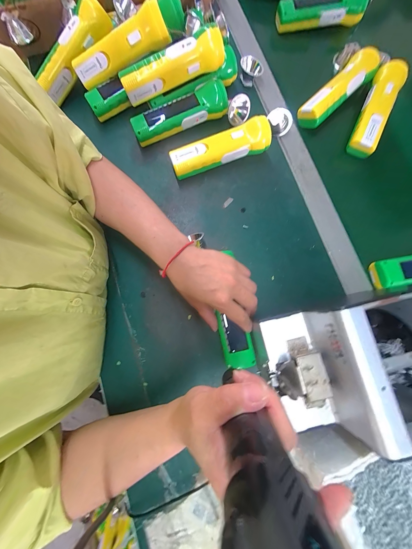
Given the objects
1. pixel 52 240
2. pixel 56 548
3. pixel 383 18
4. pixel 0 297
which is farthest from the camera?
pixel 56 548

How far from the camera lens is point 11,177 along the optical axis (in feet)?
0.656

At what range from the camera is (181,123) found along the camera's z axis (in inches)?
14.35

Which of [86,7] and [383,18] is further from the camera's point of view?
[383,18]

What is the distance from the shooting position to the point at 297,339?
0.249 meters

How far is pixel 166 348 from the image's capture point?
0.323 m

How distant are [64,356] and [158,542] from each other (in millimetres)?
271

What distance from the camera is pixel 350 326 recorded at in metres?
0.192

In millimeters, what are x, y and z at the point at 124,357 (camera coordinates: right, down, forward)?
(-122, 123, 320)

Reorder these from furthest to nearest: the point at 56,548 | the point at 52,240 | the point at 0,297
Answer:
the point at 56,548
the point at 52,240
the point at 0,297

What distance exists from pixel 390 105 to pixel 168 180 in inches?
15.32

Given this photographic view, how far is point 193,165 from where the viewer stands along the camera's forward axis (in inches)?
13.50

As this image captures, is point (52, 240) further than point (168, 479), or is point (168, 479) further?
point (168, 479)

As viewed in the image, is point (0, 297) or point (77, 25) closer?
point (0, 297)

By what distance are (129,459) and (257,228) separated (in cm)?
33.7

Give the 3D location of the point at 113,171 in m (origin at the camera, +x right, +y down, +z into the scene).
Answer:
(-0.122, -0.137, 0.285)

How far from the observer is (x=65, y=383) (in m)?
0.231

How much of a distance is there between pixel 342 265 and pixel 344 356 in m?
0.195

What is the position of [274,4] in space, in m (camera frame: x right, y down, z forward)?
(0.144, -0.573, 0.456)

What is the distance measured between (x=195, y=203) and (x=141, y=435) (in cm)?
32.2

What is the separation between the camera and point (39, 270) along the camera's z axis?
20.5 cm

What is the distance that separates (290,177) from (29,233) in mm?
379

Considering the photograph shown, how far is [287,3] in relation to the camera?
16.31 inches
